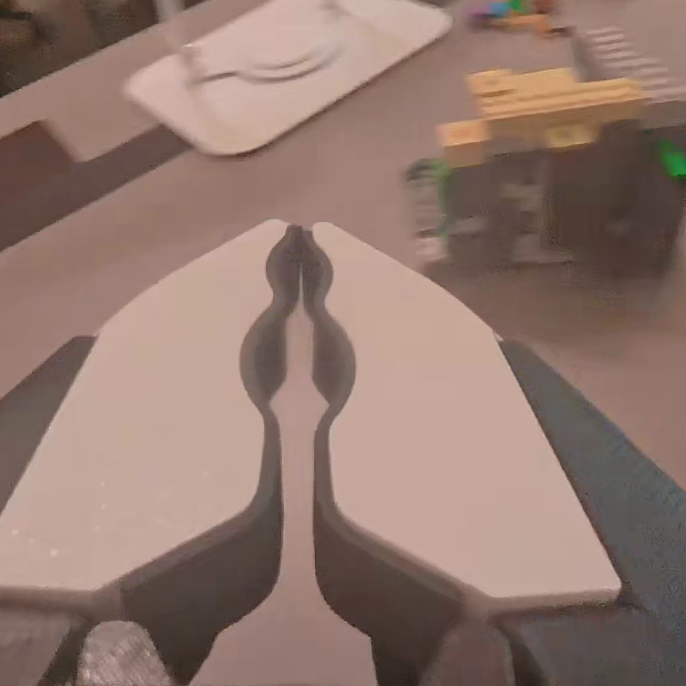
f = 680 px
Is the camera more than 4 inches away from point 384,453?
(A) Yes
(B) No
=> B
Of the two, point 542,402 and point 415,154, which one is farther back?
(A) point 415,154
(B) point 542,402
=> A
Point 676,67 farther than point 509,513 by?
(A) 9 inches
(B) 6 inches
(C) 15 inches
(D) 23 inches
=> C
